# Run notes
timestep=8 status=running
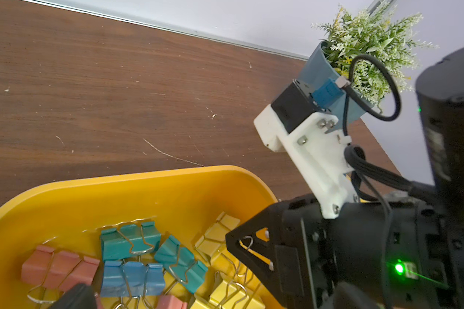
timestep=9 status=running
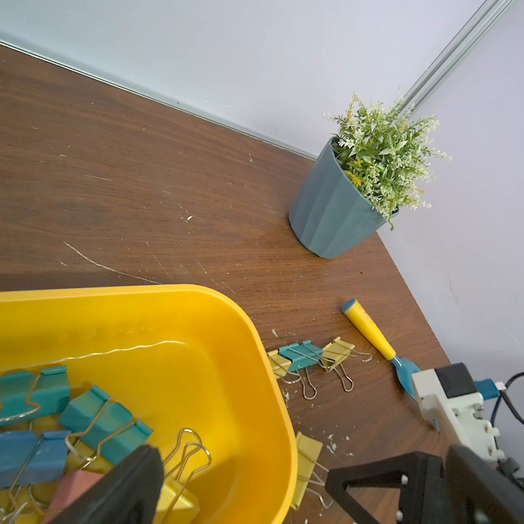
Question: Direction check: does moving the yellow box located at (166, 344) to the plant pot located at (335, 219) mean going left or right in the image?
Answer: Right.

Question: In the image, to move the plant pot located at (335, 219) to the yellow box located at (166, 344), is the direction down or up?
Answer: Down.

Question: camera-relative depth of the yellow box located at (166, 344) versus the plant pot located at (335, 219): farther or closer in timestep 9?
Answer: Closer.

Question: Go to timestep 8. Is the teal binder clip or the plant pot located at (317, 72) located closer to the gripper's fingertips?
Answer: The teal binder clip.

